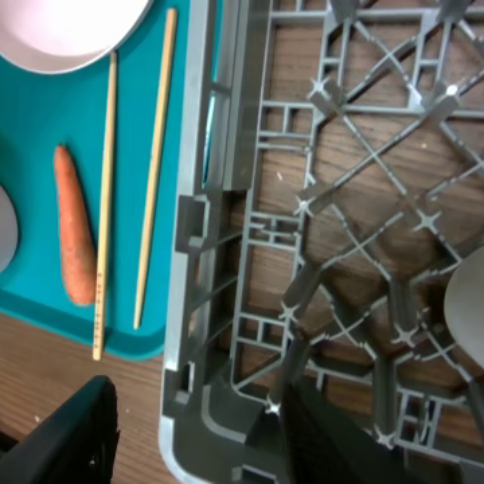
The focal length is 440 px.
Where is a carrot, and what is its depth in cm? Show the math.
Location: (74, 230)
Opposite edges: (71, 157), (82, 304)
Apparent size = sqrt((82 - 71)**2 + (304 - 157)**2) = 147 px
True size ~ 11.7 cm
Distance = focal length * true size / apparent size = 440 * 11.7 / 147 = 35.0 cm
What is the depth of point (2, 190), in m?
0.384
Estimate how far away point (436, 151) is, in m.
0.254
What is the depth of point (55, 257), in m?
0.380
